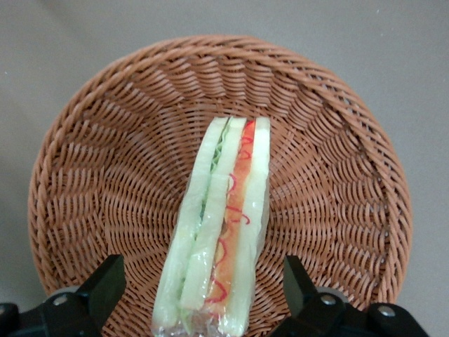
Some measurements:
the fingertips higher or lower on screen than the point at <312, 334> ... higher
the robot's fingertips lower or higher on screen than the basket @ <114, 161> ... lower
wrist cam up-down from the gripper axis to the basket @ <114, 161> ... 4.7 cm up
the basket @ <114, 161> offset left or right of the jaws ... 9.0 cm left
